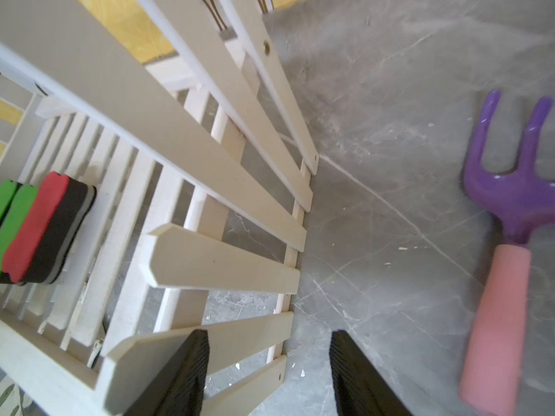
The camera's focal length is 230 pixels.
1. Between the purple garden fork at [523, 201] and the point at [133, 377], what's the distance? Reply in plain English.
Measured point to point, the purple garden fork at [523, 201] and the point at [133, 377] are 25.8 centimeters apart.
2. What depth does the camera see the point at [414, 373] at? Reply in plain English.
The camera depth at the point at [414, 373] is 17.9 centimeters.
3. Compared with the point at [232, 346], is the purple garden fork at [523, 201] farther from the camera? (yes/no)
Yes.
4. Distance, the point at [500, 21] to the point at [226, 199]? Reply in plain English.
The distance from the point at [500, 21] to the point at [226, 199] is 31.9 centimeters.
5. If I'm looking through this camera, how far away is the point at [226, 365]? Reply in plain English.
The distance between the lens and the point at [226, 365] is 12.0 centimeters.
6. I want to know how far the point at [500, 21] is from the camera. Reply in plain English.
The point at [500, 21] is at a depth of 24.0 centimeters.
